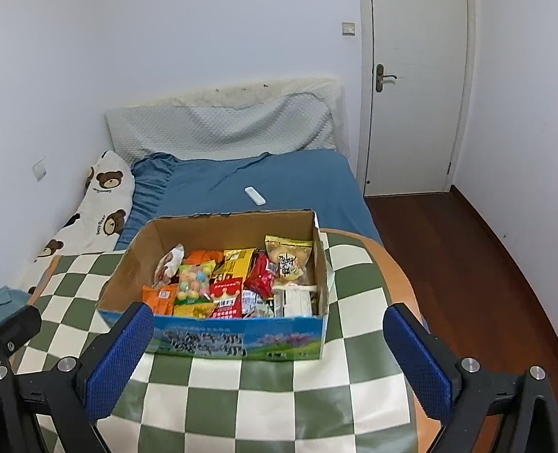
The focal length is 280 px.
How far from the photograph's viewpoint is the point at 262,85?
1.734 meters

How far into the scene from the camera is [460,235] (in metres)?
1.669

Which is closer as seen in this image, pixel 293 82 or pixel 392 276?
pixel 392 276

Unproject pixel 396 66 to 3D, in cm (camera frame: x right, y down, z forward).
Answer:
(79.9, -106.3, 151.2)

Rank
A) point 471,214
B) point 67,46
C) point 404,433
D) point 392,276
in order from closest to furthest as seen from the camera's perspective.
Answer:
point 404,433
point 392,276
point 67,46
point 471,214

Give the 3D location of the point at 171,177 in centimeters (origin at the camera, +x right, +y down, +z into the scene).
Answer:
(-77.3, -35.6, 188.3)

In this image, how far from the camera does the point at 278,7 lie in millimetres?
1380

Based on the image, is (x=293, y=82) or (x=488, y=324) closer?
(x=488, y=324)

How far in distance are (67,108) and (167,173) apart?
0.903 meters

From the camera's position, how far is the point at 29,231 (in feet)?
3.230

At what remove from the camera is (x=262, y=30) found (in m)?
1.486

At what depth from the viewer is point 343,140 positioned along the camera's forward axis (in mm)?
1849

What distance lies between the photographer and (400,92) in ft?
5.330

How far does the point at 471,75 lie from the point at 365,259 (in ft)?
6.483

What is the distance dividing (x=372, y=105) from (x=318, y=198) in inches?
33.39

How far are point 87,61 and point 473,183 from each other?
2.984m

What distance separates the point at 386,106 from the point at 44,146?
215.6 centimetres

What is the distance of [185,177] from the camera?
1875 millimetres

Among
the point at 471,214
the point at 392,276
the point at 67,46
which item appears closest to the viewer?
the point at 392,276

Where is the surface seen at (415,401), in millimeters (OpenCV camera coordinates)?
(207, 261, 318)

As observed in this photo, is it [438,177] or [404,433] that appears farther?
[438,177]

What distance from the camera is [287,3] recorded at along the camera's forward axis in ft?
4.474

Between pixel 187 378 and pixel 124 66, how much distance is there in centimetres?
202.5
